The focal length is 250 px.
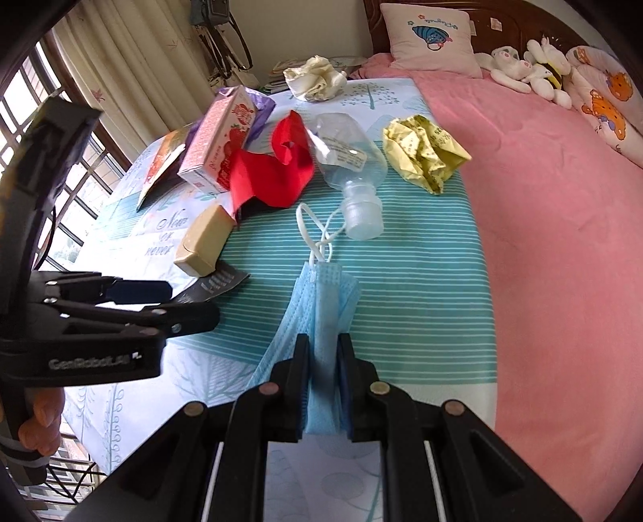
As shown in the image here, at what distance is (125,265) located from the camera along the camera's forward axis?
9.25 inches

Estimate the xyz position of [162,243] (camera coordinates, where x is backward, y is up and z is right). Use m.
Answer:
(-0.230, 0.036, -0.178)

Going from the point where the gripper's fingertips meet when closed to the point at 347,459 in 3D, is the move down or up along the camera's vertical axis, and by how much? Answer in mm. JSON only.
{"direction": "down", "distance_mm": 64}

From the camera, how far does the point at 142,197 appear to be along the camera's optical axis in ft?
0.90

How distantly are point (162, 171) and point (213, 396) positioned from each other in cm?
27.6

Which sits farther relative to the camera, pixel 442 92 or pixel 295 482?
pixel 442 92

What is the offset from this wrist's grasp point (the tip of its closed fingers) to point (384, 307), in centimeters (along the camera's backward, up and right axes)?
(-1.6, 1.7, 3.6)

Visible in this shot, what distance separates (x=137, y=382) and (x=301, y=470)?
0.16 m

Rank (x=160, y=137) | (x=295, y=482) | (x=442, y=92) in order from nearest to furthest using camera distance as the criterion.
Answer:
(x=295, y=482) < (x=442, y=92) < (x=160, y=137)

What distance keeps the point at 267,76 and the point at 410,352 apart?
122.9cm

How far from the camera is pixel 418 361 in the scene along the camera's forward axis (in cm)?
12.5

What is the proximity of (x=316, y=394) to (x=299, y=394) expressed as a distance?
2.8cm

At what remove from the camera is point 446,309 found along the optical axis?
0.14 meters

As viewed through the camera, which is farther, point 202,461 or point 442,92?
point 442,92

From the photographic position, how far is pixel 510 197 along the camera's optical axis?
30.2 centimetres

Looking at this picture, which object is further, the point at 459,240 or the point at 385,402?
the point at 459,240

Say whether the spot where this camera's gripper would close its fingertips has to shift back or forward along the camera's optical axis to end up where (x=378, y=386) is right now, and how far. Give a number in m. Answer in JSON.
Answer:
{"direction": "back", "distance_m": 0.053}

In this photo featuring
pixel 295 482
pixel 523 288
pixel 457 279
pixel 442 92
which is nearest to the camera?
pixel 295 482

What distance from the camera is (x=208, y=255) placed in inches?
6.72

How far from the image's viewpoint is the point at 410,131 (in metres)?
0.15

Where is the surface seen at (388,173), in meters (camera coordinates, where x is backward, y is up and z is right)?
(-0.197, 0.089, 0.057)

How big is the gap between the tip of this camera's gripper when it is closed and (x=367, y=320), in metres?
0.03

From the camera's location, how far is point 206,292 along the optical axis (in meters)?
0.17

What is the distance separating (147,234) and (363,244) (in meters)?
0.26

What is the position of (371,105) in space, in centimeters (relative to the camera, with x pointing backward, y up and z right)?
(-26.9, 22.8, 6.5)

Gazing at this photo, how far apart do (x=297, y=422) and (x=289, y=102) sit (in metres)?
0.42

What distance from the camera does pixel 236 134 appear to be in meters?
0.23
